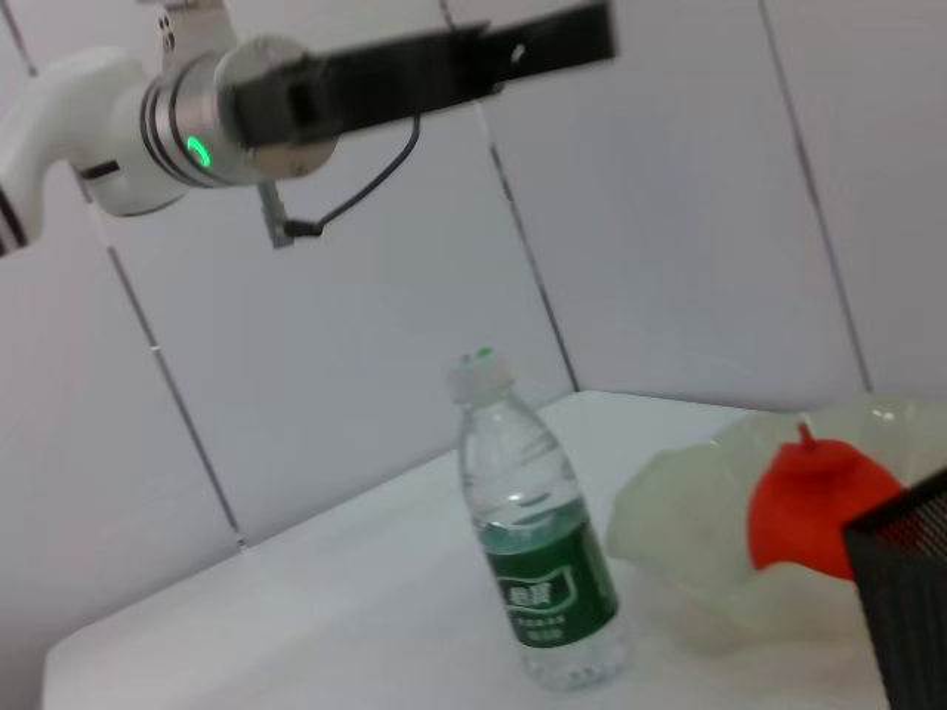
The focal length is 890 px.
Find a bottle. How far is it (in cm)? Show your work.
Pixel: (524, 499)
Endpoints: (480, 539), (583, 501)
Size in the image = sqrt((583 - 480)^2 + (539 - 501)^2) = 110 px
Real size ≈ 5.5 cm
Distance = focal length * real size / size in the image = 890 * 5.5 / 110 = 44.5 cm
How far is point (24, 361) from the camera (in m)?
0.804
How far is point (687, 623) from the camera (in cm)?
48.7
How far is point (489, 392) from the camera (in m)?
0.440
